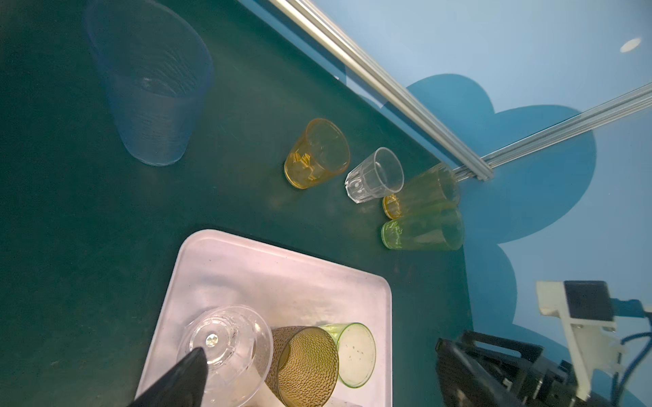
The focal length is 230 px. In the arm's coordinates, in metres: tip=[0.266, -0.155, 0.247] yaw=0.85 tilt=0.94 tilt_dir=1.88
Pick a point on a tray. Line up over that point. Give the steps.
Tray: pixel (229, 270)
Going straight down, the gripper lands at: (206, 321)
Offset right in the image ~ 0.021 m
Offset up in the image ~ 0.057 m
Image right, in the arm's axes = (cos(yaw), sin(yaw)) = (cos(0.85), sin(0.85)) = (0.660, 0.751)
Image up, in the arm's axes = (-sin(yaw), cos(yaw)) = (-0.751, 0.660)
Move = offset right * image right + offset up * image up = 0.021 * (0.660, 0.751) + 0.057 * (-0.751, 0.660) = (-0.029, 0.053) m
Target = tip + move = (0.266, -0.155) + (-0.029, 0.053) = (0.237, -0.102) m
Length of the move = sqrt((-0.029)**2 + 0.053**2) = 0.060 m
Lined up to begin with (within 0.02 m)? 0.060 >= 0.02, so no
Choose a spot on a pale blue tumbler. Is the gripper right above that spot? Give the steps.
Pale blue tumbler: pixel (148, 50)
Going straight down, the gripper lands at: (206, 321)
Offset right in the image ~ -0.096 m
Offset up in the image ~ 0.227 m
Image right, in the arm's axes = (cos(yaw), sin(yaw)) = (cos(0.85), sin(0.85)) = (0.660, 0.751)
Image up, in the arm's axes = (-sin(yaw), cos(yaw)) = (-0.751, 0.660)
Move = offset right * image right + offset up * image up = -0.096 * (0.660, 0.751) + 0.227 * (-0.751, 0.660) = (-0.234, 0.078) m
Target = tip + move = (0.266, -0.155) + (-0.234, 0.078) = (0.032, -0.077) m
Length of the move = sqrt((-0.234)**2 + 0.078**2) = 0.247 m
Lined up (within 0.02 m)? 0.247 >= 0.02, so no
